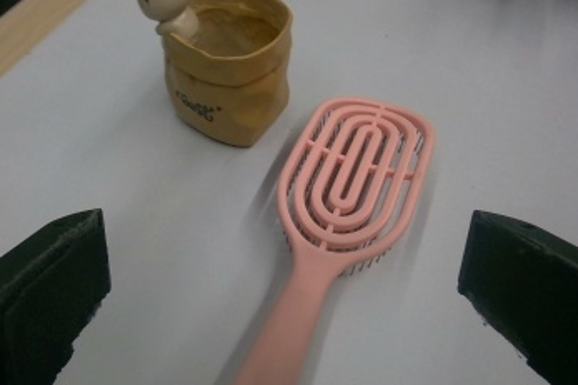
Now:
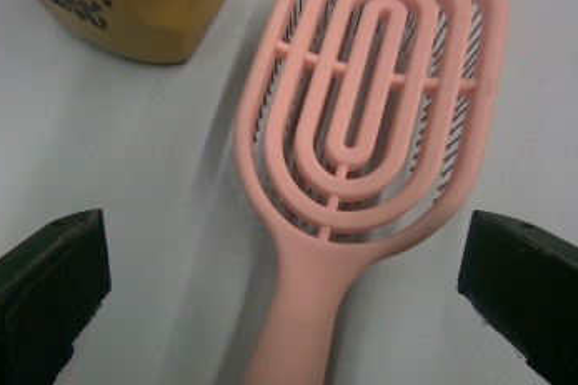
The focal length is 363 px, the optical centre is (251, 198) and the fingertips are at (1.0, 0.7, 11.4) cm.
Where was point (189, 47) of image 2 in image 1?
[254, 138]
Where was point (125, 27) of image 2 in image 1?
[222, 122]
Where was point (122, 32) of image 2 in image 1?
[219, 125]
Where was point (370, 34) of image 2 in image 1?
[360, 142]
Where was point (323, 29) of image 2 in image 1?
[334, 137]
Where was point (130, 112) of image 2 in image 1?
[211, 171]
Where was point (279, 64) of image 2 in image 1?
[307, 153]
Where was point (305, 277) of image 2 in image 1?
[308, 268]
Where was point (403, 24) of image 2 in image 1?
[380, 139]
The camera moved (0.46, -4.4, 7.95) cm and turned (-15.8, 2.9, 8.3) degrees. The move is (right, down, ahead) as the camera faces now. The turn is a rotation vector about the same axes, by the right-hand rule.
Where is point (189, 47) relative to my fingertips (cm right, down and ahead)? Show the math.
Same point in image 1: (254, 138)
Lens distortion: small
Corrected for the turn = (254, 138) rotated by (15.8, -2.9, -8.3) degrees = (218, 29)
Disparity in x = 218 - 189 = 29 px
Pixels from centre = 218 - 251 = -33 px
Depth = (focal length * move right - pixels from centre * move ahead) / disparity = (363 * 0.46 - (-33) * 7.95) / 29 = (166.98 - (-262.35)) / 29 = 429.33 / 29 = 14.8 cm
Right of the camera = (x - centre x) * depth / focal length = (189 - 251) * 14.8 / 363 = -2.5 cm
Down from the camera = (y - centre y) * depth / focal length = (47 - 198) * 14.8 / 363 = -6.2 cm
From the fingertips = (right, down, depth) - fingertips = (-2.5, -6.2, 14.8) - (1.0, 0.7, 11.4) = (-3.5, -6.9, 3.4) cm
Would closing now pinch that exact spot? no
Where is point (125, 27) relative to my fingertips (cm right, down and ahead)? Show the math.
Same point in image 1: (222, 122)
Lens distortion: small
Corrected for the turn = (222, 122) rotated by (15.8, -2.9, -8.3) degrees = (180, 15)
Disparity in x = 180 - 125 = 55 px
Pixels from centre = 180 - 251 = -71 px
Depth = (focal length * move right - pixels from centre * move ahead) / disparity = (363 * 0.46 - (-71) * 7.95) / 55 = (166.98 - (-564.45)) / 55 = 731.43 / 55 = 13.3 cm
Right of the camera = (x - centre x) * depth / focal length = (125 - 251) * 13.3 / 363 = -4.6 cm
Down from the camera = (y - centre y) * depth / focal length = (27 - 198) * 13.3 / 363 = -6.3 cm
From the fingertips = (right, down, depth) - fingertips = (-4.6, -6.3, 13.3) - (1.0, 0.7, 11.4) = (-5.6, -7.0, 1.9) cm
Would closing now pinch that exact spot? no
